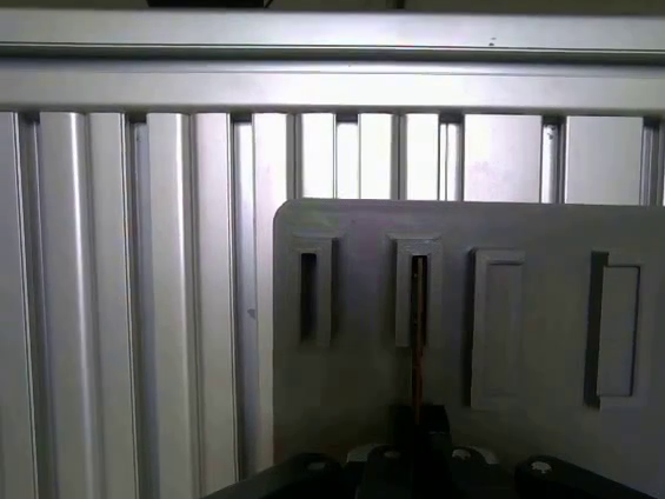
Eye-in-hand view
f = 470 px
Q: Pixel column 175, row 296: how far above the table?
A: 0 inches
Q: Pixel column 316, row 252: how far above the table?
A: 1 inch
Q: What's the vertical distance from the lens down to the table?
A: 7 inches
